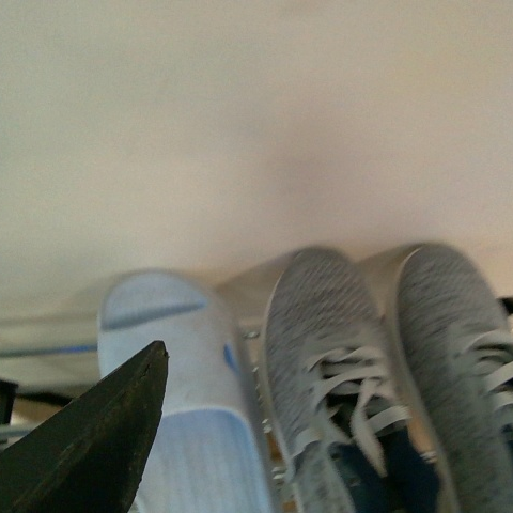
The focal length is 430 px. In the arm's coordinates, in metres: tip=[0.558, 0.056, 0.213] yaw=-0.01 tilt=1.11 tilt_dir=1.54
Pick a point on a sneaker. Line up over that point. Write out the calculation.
Sneaker: at (329, 395)
Spot straight below the gripper: (305, 463)
Gap right in the picture: about 0.012 m
Gap up in the picture: about 0.031 m
Picture right, in the arm's axes = (cos(yaw), sin(yaw)) = (cos(-0.01), sin(-0.01)) = (1.000, -0.010)
Picture up, in the arm's axes = (-sin(yaw), cos(yaw)) = (0.010, 1.000)
Move = gap right * picture right + gap up * picture up = 0.012 * (1.000, -0.010) + 0.031 * (0.010, 1.000) = (0.012, 0.031) m
Goal = tip + move = (0.558, 0.056) + (0.012, 0.031) = (0.570, 0.087) m
Length of the move = sqrt(0.012^2 + 0.031^2) = 0.033 m
Lined up before the move (within 0.02 m)? 0.033 >= 0.02, so no
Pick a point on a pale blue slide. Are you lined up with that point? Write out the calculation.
Pale blue slide: at (208, 460)
Spot straight below the gripper: (305, 463)
Gap right in the picture: about -0.061 m
Gap up in the picture: about 0.005 m
Picture right, in the arm's axes = (cos(yaw), sin(yaw)) = (cos(-0.01), sin(-0.01)) = (1.000, -0.010)
Picture up, in the arm's axes = (-sin(yaw), cos(yaw)) = (0.010, 1.000)
Move = gap right * picture right + gap up * picture up = -0.061 * (1.000, -0.010) + 0.005 * (0.010, 1.000) = (-0.061, 0.006) m
Goal = tip + move = (0.558, 0.056) + (-0.061, 0.006) = (0.497, 0.062) m
Length of the move = sqrt((-0.061)^2 + 0.006^2) = 0.061 m
Lined up (within 0.02 m)? 0.061 >= 0.02, so no
